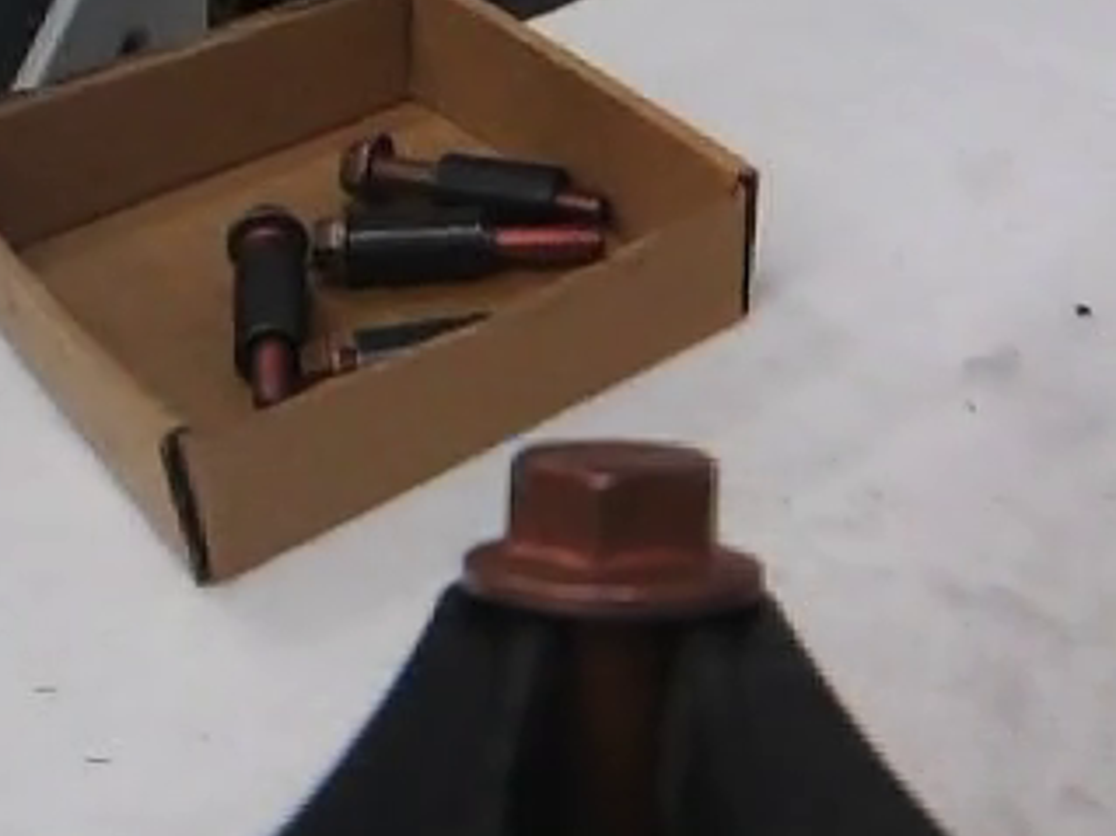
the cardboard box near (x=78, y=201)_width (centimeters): 16.6
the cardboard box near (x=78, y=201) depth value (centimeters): 47.1
